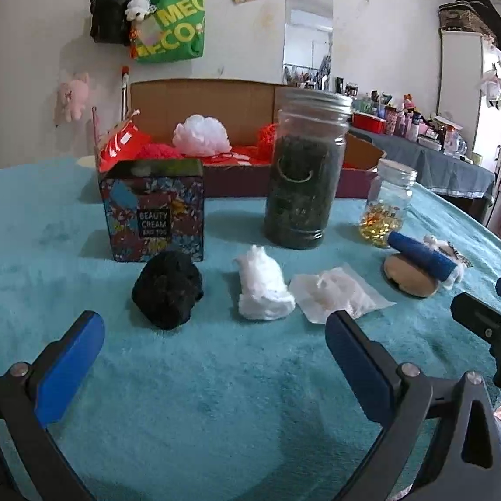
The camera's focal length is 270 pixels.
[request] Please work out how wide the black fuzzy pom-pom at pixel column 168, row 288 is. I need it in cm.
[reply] The black fuzzy pom-pom at pixel column 168, row 288 measures 3.5 cm across.
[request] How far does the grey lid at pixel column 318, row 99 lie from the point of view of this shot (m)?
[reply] From the lens, the grey lid at pixel column 318, row 99 is about 0.160 m away.
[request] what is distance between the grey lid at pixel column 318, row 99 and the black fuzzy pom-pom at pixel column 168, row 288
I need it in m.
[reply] The real-world distance between the grey lid at pixel column 318, row 99 and the black fuzzy pom-pom at pixel column 168, row 288 is approximately 0.158 m.
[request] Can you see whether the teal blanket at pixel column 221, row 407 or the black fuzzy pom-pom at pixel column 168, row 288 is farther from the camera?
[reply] Out of the teal blanket at pixel column 221, row 407 and the black fuzzy pom-pom at pixel column 168, row 288, the one further from the camera is the black fuzzy pom-pom.
